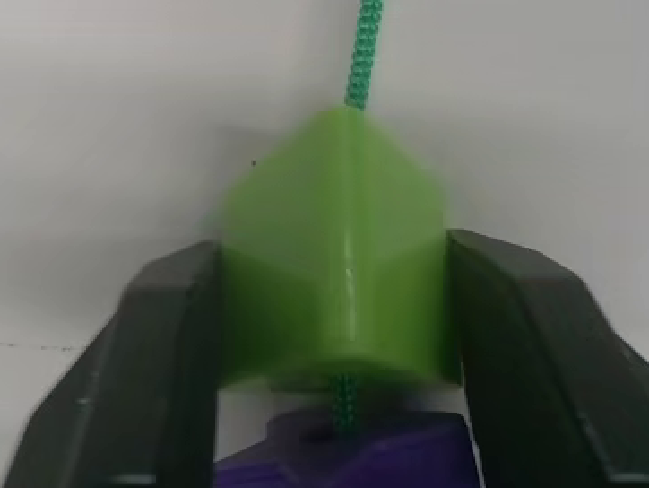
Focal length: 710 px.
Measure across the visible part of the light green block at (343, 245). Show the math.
Real size ≈ 2.9 cm
Opposite edges: (223, 250), (447, 241)
Size in the image = √((447 - 223)² + (250 - 241)²) = 224 px
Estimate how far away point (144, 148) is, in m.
0.109
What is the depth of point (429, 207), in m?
0.093
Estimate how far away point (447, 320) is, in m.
0.088
